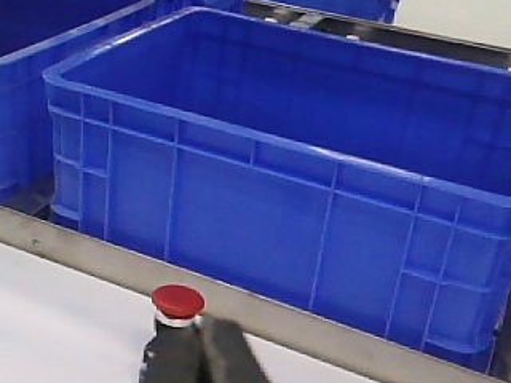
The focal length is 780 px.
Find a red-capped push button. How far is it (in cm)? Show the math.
Location: (176, 300)
Opposite edges: (152, 301), (203, 301)
Span in the image = 203 - 152 = 51 px
Real span ≈ 3.7 cm
Distance = focal length × real span / span in the image = 780 × 3.7 / 51 = 56.6 cm
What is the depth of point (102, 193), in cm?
71.8
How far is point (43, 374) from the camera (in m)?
0.581
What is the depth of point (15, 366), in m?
0.585
